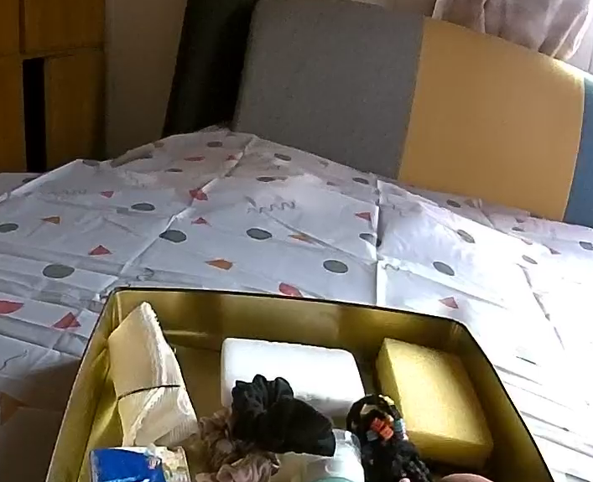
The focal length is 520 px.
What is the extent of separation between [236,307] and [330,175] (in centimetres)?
53.7

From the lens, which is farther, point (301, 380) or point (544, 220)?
point (544, 220)

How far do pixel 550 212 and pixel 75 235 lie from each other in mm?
957

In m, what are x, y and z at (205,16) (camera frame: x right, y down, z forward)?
(-0.186, -0.573, 1.204)

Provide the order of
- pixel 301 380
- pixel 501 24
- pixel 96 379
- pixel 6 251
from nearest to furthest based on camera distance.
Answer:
pixel 96 379 < pixel 301 380 < pixel 6 251 < pixel 501 24

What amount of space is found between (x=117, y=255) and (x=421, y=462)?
36.3cm

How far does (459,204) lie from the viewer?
3.358 feet

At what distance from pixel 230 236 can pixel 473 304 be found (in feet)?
0.956

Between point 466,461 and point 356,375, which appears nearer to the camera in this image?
point 466,461

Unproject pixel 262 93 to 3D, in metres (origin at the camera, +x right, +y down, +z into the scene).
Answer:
(-0.061, -0.338, 1.153)

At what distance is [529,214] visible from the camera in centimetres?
104.1

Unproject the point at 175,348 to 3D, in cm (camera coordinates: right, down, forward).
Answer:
(-9.2, 8.1, 37.8)

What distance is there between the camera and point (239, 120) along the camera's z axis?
117.0cm

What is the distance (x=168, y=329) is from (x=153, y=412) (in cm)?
10.7

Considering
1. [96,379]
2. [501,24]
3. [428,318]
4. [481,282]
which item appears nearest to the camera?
[96,379]

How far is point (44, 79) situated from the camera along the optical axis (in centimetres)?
115.7

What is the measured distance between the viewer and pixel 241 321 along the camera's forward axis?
0.384 meters

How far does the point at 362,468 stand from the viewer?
26.8 centimetres

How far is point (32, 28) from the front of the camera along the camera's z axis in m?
1.094

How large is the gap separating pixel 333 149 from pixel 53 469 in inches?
39.33

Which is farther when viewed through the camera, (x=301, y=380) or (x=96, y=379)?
(x=301, y=380)

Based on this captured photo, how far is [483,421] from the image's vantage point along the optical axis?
328mm

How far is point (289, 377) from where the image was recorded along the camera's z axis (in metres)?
0.335
